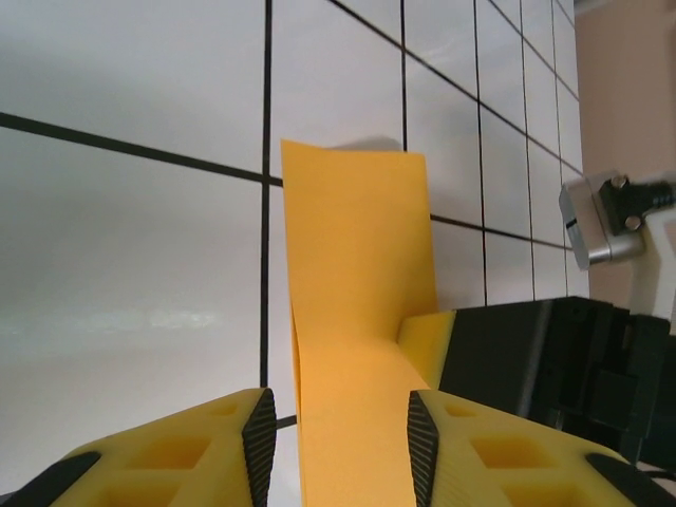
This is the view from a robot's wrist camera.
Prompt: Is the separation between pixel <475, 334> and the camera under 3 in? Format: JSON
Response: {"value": false}

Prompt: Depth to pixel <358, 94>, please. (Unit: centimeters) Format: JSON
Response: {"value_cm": 21.9}

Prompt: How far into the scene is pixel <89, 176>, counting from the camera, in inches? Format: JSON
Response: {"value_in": 4.9}

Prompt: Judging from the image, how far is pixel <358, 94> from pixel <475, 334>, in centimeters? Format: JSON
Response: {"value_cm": 13.4}

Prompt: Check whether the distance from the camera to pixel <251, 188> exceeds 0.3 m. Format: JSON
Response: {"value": false}

